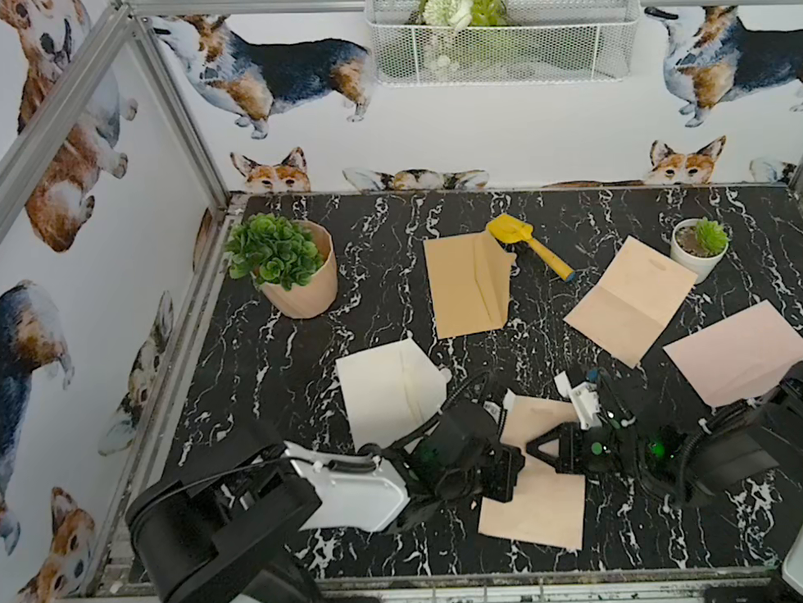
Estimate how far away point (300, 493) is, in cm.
46.8
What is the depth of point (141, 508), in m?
0.46
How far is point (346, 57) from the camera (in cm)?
104.7
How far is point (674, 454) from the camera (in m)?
0.71
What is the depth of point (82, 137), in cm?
84.3
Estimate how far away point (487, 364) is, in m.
0.99
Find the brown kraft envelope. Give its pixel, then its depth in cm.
(470, 275), 110.5 cm
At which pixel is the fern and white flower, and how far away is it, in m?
(459, 2), 0.833 m
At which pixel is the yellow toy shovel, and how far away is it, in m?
(511, 230), 1.151 m
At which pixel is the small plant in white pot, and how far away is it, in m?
(701, 243), 1.027 m
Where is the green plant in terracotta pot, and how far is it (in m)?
(295, 262), 0.929 m
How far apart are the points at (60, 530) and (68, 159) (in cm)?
48.0
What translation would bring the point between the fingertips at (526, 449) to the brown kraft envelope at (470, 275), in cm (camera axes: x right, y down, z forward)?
-8.8, -24.5, 20.5
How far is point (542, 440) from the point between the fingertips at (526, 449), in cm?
3.7
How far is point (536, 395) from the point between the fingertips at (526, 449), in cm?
9.0
